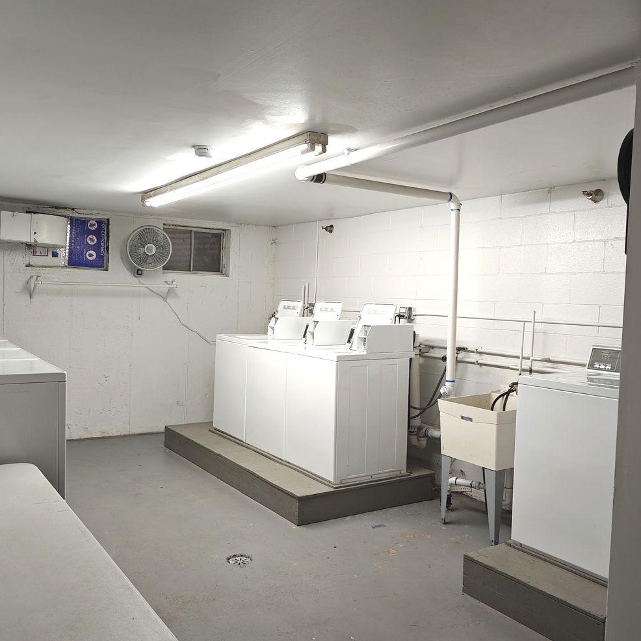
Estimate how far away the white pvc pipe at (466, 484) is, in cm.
432.2
